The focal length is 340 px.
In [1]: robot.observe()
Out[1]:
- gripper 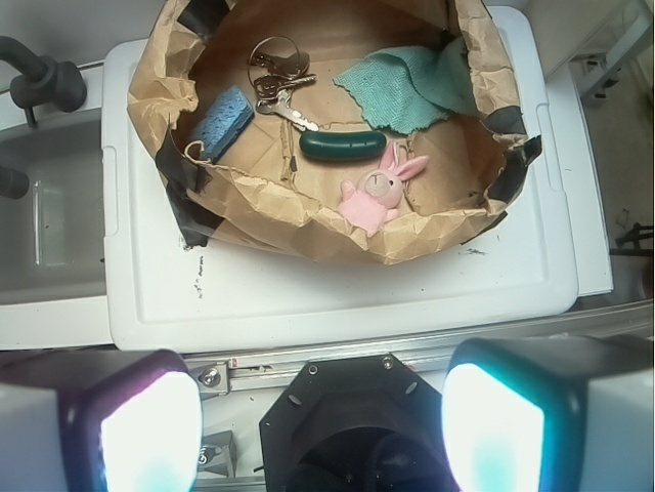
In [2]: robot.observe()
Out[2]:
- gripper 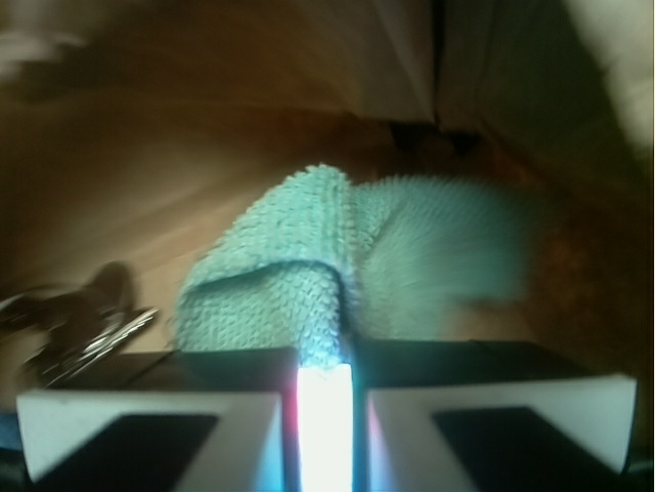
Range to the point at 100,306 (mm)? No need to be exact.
129

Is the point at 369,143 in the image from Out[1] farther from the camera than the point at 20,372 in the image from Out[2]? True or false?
True.

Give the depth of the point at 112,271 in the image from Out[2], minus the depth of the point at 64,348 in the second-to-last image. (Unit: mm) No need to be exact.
-162

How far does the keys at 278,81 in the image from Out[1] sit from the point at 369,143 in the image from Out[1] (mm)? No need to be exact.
99

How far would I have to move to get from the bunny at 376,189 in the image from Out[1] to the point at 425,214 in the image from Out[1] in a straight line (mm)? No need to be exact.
55

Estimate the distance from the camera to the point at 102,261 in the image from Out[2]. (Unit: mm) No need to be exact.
133

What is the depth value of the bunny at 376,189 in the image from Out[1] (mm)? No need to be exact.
262

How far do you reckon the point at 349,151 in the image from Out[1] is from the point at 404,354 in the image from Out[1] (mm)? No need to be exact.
175

